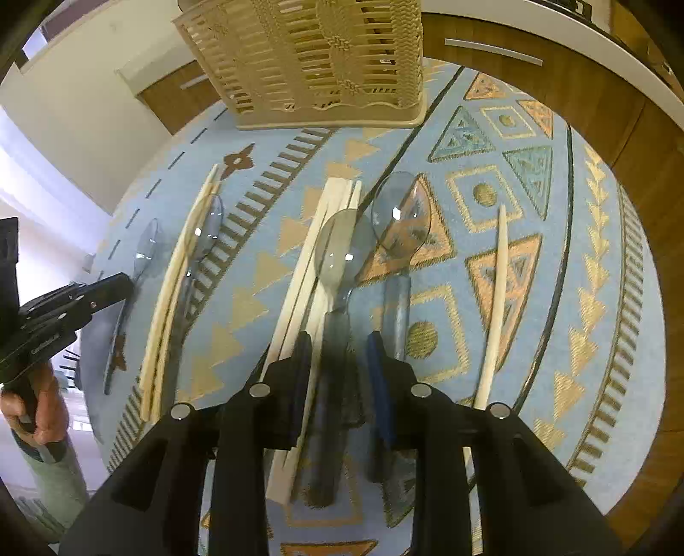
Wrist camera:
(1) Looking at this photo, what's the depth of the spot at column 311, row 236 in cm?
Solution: 15.8
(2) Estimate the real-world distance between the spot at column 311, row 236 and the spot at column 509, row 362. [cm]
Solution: 13.5
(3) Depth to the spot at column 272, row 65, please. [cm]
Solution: 14.5
